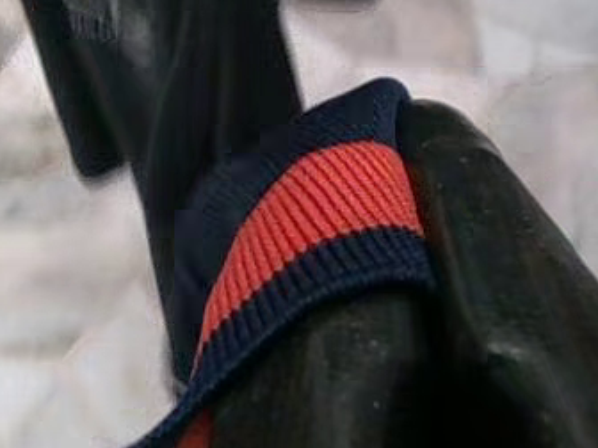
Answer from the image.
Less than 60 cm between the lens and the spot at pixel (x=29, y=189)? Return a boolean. False
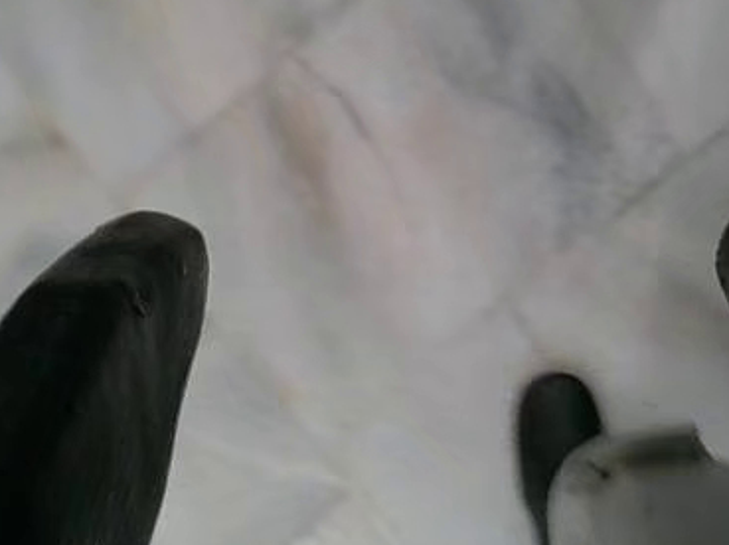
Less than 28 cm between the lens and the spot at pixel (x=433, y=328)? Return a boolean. False
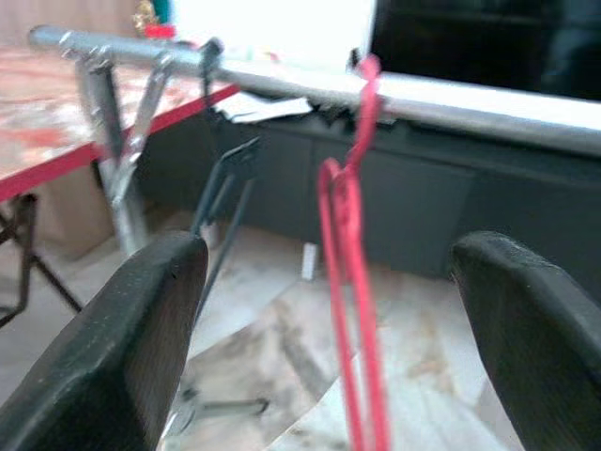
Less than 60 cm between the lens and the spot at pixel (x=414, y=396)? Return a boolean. False
